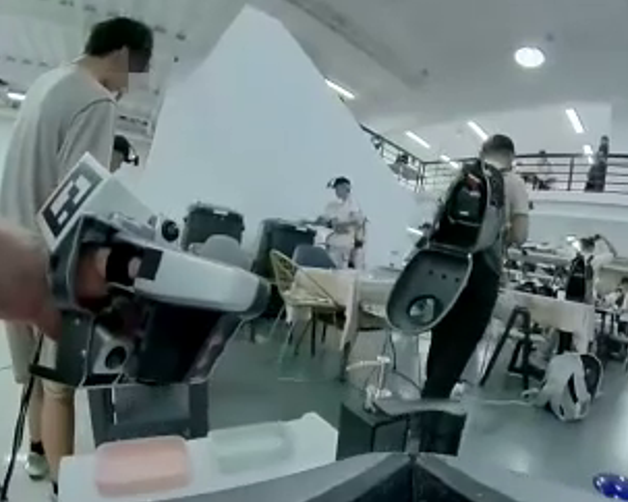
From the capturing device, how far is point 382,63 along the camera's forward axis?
6.854 metres

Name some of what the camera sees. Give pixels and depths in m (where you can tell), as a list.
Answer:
- pink bar (144, 465)
- green bar (251, 447): 0.397 m

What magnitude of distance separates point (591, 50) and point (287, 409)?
22.296ft

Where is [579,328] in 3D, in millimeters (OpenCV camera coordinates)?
(1913, 530, 1710)

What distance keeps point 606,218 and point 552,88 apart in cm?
308.6

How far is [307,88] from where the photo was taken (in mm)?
4125

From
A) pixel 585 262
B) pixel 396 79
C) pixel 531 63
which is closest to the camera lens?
pixel 585 262

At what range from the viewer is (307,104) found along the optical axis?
4140 mm

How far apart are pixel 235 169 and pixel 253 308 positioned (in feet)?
11.449

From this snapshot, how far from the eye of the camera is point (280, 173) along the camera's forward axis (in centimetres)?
393.1

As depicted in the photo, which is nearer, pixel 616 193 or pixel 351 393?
pixel 351 393

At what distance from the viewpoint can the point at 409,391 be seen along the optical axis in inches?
69.29

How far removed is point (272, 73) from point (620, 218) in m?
5.592

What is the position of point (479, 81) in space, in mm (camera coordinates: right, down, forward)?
(3366, -3901, 6028)

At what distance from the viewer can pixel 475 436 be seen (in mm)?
1248

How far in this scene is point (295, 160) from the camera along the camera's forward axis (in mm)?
4076

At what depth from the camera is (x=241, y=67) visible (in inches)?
130.21

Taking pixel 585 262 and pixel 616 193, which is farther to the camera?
pixel 616 193
